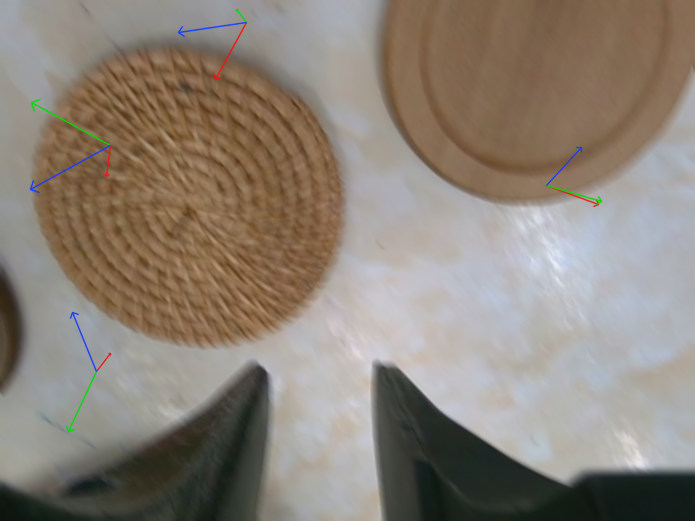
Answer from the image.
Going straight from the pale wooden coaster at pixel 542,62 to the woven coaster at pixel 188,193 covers 11.4 centimetres.
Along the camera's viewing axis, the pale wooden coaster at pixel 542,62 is 17.1 centimetres out.
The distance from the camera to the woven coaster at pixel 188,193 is 18.4 centimetres.
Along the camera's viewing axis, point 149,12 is 17.3 centimetres out.
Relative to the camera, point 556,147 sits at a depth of 17.8 centimetres.
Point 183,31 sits 17.4 centimetres from the camera.
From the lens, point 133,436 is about 22.1 centimetres away.
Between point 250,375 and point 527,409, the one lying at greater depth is point 527,409.
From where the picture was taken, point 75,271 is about 19.3 centimetres away.
